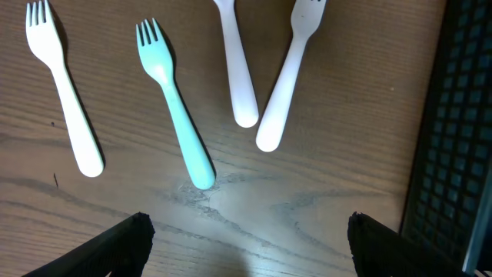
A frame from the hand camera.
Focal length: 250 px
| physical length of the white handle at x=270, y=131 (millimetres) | 104 |
